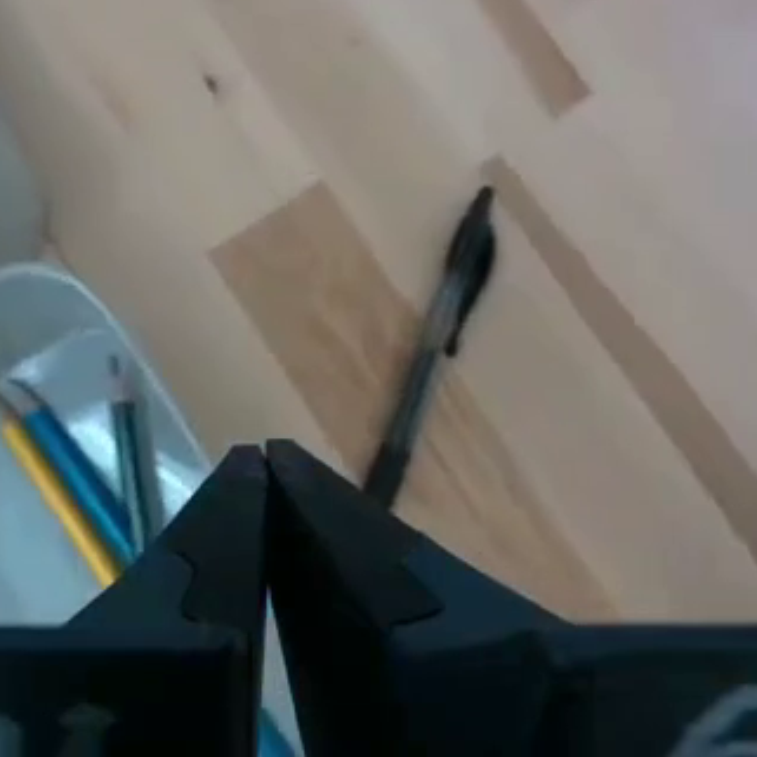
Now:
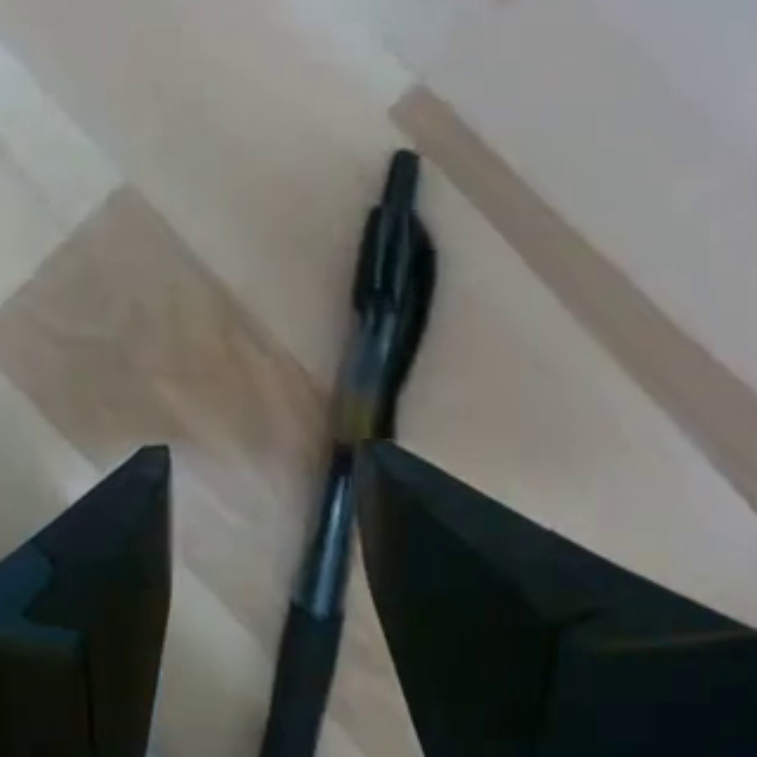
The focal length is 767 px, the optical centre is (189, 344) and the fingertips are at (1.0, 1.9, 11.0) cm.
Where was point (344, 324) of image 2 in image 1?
[436, 281]
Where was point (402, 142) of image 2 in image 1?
[486, 182]
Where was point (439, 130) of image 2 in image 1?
[507, 185]
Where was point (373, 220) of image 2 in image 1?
[463, 223]
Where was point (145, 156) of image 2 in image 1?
[336, 167]
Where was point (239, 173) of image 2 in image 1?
[389, 185]
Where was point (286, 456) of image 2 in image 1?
[388, 352]
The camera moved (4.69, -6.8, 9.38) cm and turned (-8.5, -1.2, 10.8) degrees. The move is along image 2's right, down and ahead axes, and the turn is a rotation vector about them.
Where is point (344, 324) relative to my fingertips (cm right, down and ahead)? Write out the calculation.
In image 1: (436, 281)
Lens distortion: small
With the camera's turn undone = (436, 281) rotated by (8.5, 1.2, -10.8) degrees = (433, 115)
Disparity in y = 115 - 324 = -209 px
Pixels from centre = 115 - 344 = -229 px
Depth = (focal length * move down - pixels from centre * move ahead) / disparity = (767 * (-6.8) - (-229) * 9.38) / (-209) = (-5215.6 - (-2148.02)) / (-209) = -3067.58 / (-209) = 14.7 cm
Right of the camera = (x - centre x) * depth / focal length = (344 - 189) * 14.7 / 767 = 3.0 cm
Down from the camera = (y - centre y) * depth / focal length = (324 - 344) * 14.7 / 767 = -0.4 cm
From the fingertips = (right, down, depth) - fingertips = (3.0, -0.4, 14.7) - (1.0, 1.9, 11.0) = (2.0, -2.3, 3.7) cm
Is that point where the fingertips would close? no
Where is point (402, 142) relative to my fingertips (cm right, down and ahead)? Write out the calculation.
In image 1: (486, 182)
Lens distortion: small
With the camera's turn undone = (486, 182) rotated by (8.5, 1.2, -10.8) degrees = (471, -2)
Disparity in y = -2 - 142 = -144 px
Pixels from centre = -2 - 344 = -346 px
Depth = (focal length * move down - pixels from centre * move ahead) / disparity = (767 * (-6.8) - (-346) * 9.38) / (-144) = (-5215.6 - (-3245.48)) / (-144) = -1970.12 / (-144) = 13.7 cm
Right of the camera = (x - centre x) * depth / focal length = (402 - 189) * 13.7 / 767 = 3.8 cm
Down from the camera = (y - centre y) * depth / focal length = (142 - 344) * 13.7 / 767 = -3.6 cm
From the fingertips = (right, down, depth) - fingertips = (3.8, -3.6, 13.7) - (1.0, 1.9, 11.0) = (2.8, -5.5, 2.7) cm
Is that point where the fingertips would close? no
